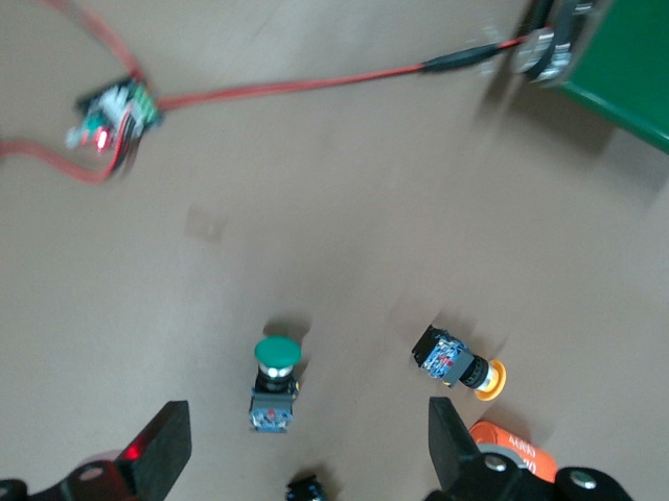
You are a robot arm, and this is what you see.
### distance from the yellow-capped button at (461,363) to the small circuit board at (109,109) (millimeters)? Reply in plain English.
distance from the yellow-capped button at (461,363) to the small circuit board at (109,109) is roughly 334 millimeters

### Given the small circuit board at (109,109) and the green-capped button at (276,381), return the one farther from the camera. Reply in plain English.
Of the two, the small circuit board at (109,109) and the green-capped button at (276,381), the farther is the green-capped button.

### Give me the range from the camera to the yellow-capped button at (461,363). [millimeters] Reply in plain English.
Looking through the camera, the yellow-capped button at (461,363) is about 347 millimeters away.

### Between the point at (486,46) and the green-capped button at (276,381), how far is it (millimeters)? Reply in plain English.
The estimated distance from the point at (486,46) to the green-capped button at (276,381) is 306 millimeters.

### What is the distance between the camera and the point at (510,70) (millimeters)? Reply in plain English.
The point at (510,70) lies at roughly 307 millimeters from the camera.

